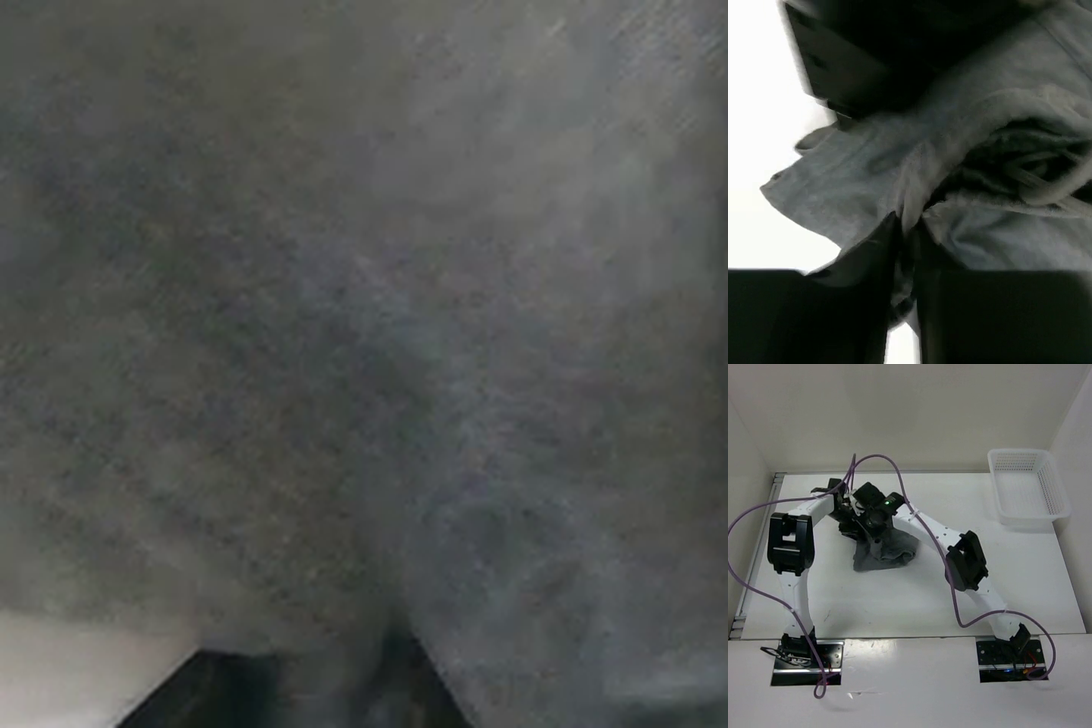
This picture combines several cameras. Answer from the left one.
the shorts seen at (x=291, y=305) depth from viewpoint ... 5.1 inches.
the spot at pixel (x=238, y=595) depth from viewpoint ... 5.3 inches.
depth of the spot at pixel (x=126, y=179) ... 4.8 inches.
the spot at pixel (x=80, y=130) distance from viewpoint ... 4.7 inches.
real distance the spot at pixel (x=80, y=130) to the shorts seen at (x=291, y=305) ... 1.0 inches.
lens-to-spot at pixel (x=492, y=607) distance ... 5.8 inches.
